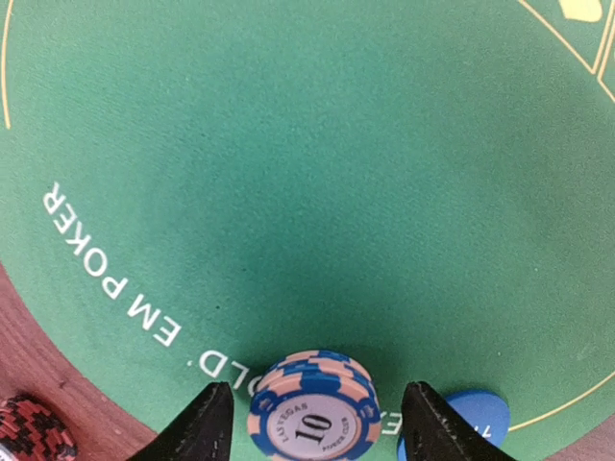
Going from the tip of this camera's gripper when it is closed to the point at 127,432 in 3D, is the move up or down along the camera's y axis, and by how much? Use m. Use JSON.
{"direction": "down", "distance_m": 0.035}

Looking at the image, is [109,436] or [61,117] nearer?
[61,117]

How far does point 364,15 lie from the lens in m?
0.084

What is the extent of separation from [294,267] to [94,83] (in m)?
0.092

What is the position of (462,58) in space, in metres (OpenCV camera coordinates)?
(0.047, -0.053, 0.086)

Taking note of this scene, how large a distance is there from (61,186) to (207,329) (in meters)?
0.072

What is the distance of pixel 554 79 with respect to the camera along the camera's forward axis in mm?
86

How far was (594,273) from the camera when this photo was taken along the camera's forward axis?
0.314 feet

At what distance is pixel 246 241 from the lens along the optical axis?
93mm

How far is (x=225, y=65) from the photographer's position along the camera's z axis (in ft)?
0.282

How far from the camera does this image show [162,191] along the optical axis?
0.091 meters

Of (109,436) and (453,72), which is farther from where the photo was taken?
(109,436)

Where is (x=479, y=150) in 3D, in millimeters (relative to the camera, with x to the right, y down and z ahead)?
(51, -24, 90)

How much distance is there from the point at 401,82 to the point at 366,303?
0.067 meters

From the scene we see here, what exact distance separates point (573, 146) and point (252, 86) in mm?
112

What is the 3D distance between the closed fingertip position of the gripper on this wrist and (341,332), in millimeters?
24

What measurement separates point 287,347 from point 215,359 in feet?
0.082

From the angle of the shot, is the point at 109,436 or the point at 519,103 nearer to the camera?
the point at 519,103

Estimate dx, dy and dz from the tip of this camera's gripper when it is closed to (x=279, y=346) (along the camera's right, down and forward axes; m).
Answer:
(-0.012, -0.017, 0.006)

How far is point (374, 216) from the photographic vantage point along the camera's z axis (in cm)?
9.2

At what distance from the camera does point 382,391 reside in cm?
10.0

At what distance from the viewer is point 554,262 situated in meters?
0.095

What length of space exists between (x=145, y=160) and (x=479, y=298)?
0.115m

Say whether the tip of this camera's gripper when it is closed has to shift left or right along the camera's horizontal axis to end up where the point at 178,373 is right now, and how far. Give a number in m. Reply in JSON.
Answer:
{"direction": "left", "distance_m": 0.048}

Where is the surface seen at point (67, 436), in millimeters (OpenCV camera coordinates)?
(-122, 104, 107)
